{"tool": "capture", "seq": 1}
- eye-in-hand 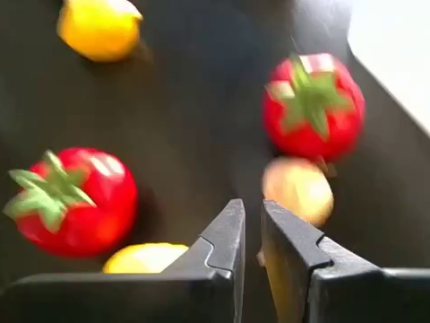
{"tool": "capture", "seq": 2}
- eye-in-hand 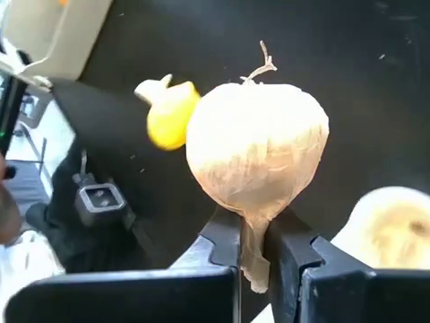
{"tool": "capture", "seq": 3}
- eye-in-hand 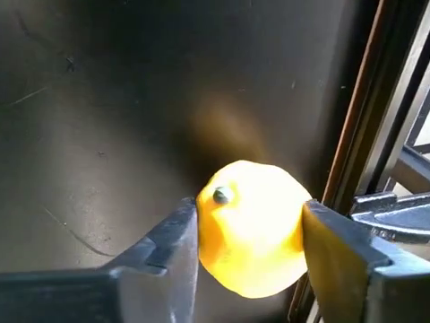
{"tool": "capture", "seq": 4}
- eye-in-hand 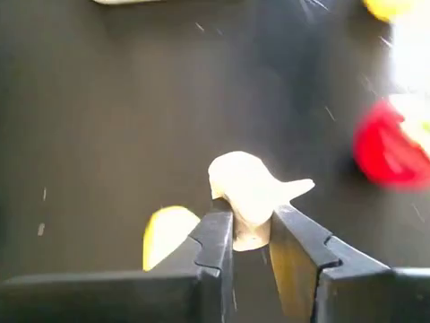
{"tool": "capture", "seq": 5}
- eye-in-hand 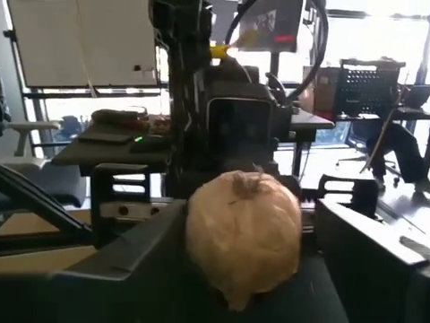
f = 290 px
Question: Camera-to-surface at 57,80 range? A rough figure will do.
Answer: 2.73 metres.

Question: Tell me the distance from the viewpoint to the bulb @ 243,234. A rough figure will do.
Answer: 0.09 metres.

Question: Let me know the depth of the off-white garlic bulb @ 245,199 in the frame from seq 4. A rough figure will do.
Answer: 0.10 metres.

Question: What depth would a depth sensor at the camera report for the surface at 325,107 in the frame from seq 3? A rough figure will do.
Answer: 0.13 metres.

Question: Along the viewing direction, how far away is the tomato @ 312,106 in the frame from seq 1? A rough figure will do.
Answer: 0.17 metres.

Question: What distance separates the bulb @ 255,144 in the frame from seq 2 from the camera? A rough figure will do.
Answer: 0.09 metres.

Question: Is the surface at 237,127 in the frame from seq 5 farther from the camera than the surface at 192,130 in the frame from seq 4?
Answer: No.

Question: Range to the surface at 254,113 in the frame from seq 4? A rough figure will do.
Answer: 0.26 metres.

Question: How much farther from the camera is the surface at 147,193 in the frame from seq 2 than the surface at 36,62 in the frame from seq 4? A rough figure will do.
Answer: 0.11 metres.

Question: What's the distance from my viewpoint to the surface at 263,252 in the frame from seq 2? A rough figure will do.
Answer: 0.09 metres.

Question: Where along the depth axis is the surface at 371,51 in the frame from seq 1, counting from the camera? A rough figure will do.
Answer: 0.26 metres.

